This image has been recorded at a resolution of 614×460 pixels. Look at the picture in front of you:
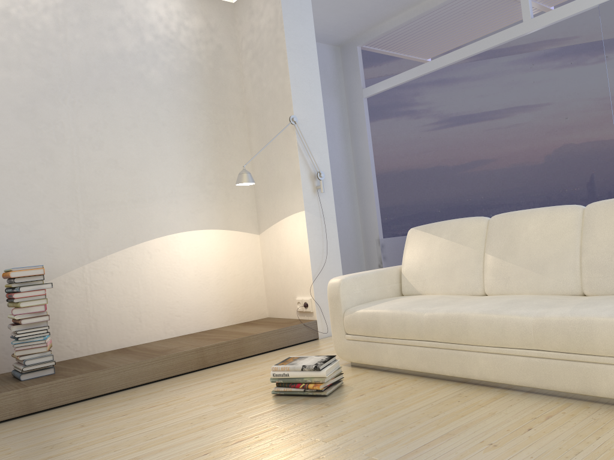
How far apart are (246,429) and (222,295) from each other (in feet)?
7.83

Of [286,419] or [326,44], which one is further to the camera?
[326,44]

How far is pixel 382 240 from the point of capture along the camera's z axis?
7.35 metres

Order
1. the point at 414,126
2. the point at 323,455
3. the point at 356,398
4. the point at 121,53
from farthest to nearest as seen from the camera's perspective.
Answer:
1. the point at 414,126
2. the point at 121,53
3. the point at 356,398
4. the point at 323,455

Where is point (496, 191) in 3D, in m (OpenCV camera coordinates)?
(3.66, -0.75, 10.28)

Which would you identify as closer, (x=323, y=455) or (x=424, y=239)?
(x=323, y=455)

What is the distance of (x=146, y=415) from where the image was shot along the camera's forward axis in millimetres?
2781

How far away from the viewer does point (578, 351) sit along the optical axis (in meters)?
2.25

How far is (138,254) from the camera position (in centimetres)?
427

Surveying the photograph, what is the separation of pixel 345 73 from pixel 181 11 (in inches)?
131

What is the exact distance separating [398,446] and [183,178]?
319 centimetres

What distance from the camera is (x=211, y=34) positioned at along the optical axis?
4.90m

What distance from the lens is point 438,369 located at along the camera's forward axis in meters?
2.82

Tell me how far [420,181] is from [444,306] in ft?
25.9

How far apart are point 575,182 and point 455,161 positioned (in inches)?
88.2

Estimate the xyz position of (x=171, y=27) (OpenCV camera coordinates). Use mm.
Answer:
(-1186, -1772, 4643)

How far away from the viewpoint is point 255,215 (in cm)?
501

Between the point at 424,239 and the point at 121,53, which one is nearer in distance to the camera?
the point at 424,239

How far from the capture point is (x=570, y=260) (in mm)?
2826

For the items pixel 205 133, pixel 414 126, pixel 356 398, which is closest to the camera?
pixel 356 398

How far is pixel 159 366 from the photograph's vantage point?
356 cm

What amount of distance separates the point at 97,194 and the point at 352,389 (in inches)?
99.0

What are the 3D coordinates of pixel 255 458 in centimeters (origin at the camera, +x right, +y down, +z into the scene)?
(-20, 88, 204)
